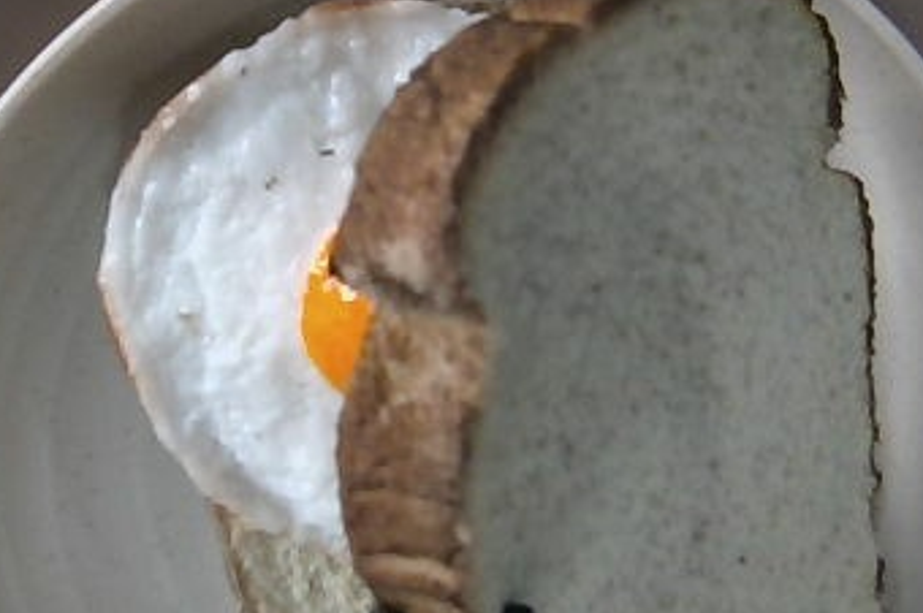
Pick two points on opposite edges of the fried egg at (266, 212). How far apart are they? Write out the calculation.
Physical span ≈ 7.7 cm
Opposite edges: (199, 487), (317, 5)
Apparent span = √((317 − 199)² + (487 − 5)²) = 496 px
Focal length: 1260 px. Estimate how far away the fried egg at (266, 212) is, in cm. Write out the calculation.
Distance from the camera = focal length × physical span / apparent span = 1260 × 7.7 / 496 = 19.6 cm
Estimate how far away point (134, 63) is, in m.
0.188
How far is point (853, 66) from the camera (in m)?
0.211
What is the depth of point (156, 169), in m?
0.187
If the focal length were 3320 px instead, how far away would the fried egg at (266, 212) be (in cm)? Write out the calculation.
Distance from the camera = focal length × physical span / apparent span = 3320 × 7.7 / 496 = 51.5 cm
